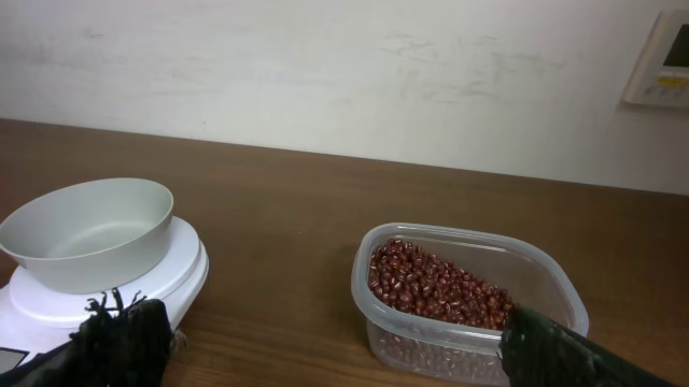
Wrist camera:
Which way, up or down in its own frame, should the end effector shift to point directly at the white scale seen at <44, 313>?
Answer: Down
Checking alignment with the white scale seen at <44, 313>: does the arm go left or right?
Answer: Left
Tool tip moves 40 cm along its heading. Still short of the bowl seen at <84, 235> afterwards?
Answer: No
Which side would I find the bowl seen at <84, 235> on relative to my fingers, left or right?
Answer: Left
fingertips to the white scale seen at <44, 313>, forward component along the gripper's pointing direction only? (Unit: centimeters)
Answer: Approximately 12.0 cm
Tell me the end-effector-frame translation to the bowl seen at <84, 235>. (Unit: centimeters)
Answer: 24.1 cm to the left, 9.9 cm down, 20.3 cm forward
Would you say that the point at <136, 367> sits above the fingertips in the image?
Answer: No
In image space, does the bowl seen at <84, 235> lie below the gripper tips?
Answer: No
